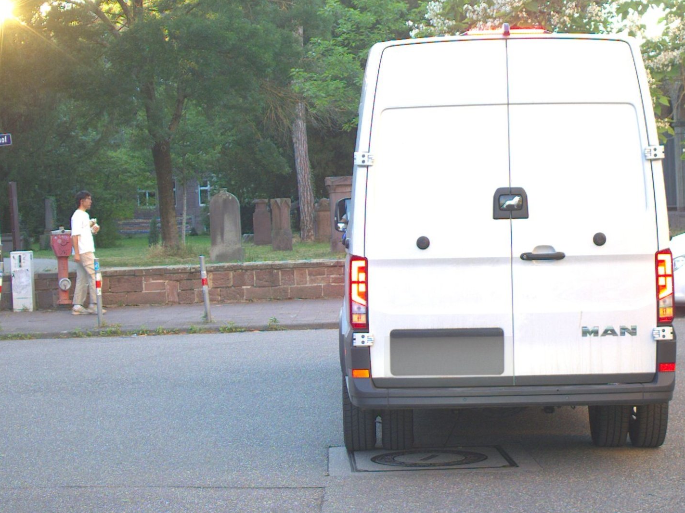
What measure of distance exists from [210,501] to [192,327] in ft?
46.1

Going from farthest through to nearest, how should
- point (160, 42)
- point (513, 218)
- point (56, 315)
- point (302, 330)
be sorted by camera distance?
point (160, 42) > point (56, 315) > point (302, 330) > point (513, 218)

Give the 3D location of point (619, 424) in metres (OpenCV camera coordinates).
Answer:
(1.72, 1.04, 10.26)

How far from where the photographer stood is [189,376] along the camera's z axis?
1583 cm

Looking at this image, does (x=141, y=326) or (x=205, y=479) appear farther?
(x=141, y=326)

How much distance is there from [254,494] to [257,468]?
0.90m

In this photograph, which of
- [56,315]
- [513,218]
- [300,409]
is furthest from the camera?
[56,315]

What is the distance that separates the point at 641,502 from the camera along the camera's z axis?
29.3 feet

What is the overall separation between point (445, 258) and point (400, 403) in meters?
0.86

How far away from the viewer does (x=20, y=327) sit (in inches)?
930

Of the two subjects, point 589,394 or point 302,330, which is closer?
point 589,394

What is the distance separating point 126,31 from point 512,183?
126 feet

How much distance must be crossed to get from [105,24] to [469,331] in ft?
112

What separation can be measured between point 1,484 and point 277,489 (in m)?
1.68

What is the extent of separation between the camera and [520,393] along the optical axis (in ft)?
30.7

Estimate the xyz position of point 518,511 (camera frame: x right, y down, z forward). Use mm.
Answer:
(932, 1341, 8727)

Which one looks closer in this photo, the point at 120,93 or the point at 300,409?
the point at 300,409

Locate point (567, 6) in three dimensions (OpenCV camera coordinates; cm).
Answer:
(329, -364, 2400)

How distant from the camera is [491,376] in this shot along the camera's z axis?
9421 mm

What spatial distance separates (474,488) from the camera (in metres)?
9.32

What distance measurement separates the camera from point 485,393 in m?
9.37

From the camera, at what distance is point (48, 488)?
9.47 meters

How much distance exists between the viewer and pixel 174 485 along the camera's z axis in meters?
9.50
